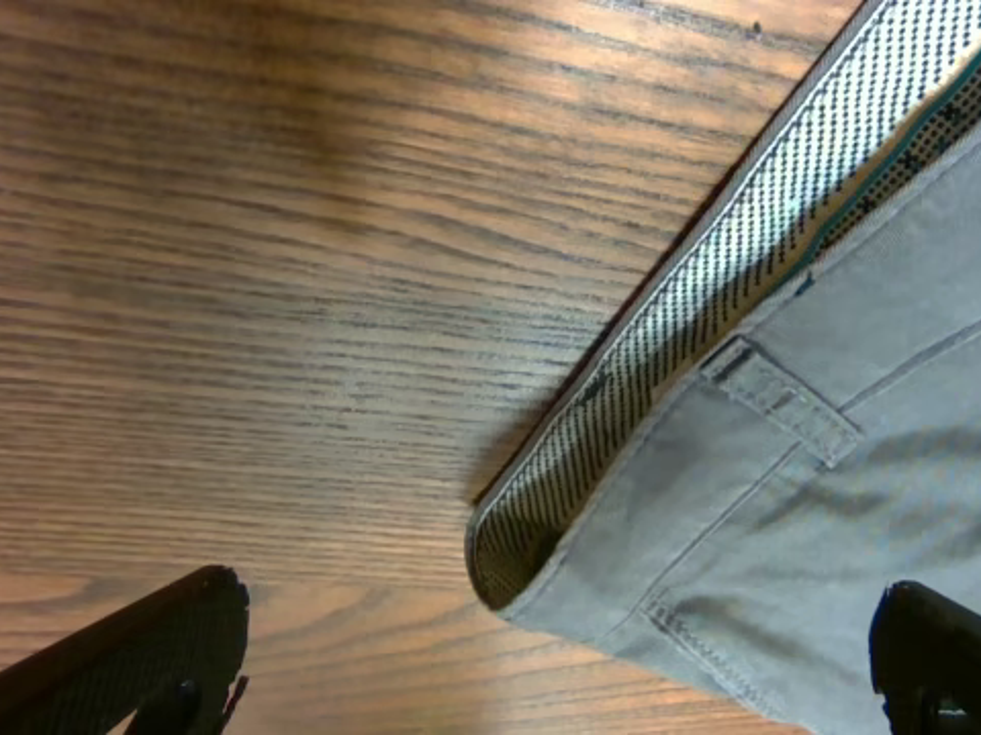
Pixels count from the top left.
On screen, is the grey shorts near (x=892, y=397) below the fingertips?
no
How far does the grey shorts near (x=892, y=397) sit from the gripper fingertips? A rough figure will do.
89mm
